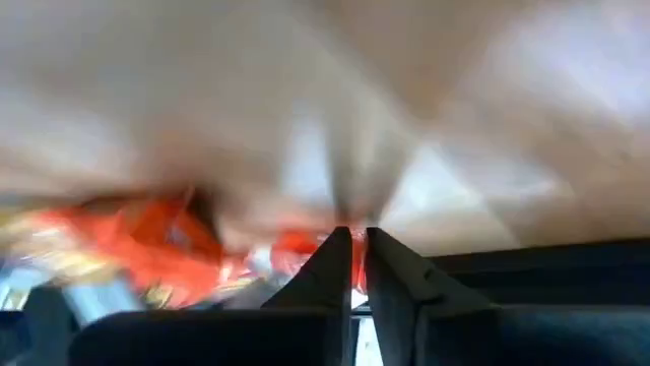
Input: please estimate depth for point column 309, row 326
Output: 0.035 metres
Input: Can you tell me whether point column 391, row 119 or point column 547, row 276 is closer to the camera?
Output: point column 391, row 119
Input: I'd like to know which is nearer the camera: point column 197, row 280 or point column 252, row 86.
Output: point column 252, row 86
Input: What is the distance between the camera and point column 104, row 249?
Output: 0.118 metres
